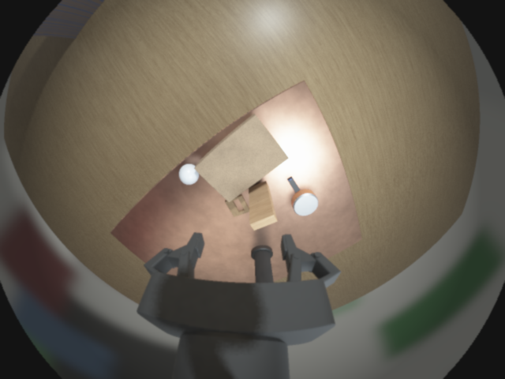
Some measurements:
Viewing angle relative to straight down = 30 degrees
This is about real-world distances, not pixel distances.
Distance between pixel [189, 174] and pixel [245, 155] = 15.6 cm
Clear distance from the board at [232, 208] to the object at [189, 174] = 11.2 cm
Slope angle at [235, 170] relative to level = 0 degrees
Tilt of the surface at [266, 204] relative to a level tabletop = 89 degrees
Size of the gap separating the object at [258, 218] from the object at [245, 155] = 2.6 cm
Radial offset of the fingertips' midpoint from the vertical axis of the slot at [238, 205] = 20.3 cm
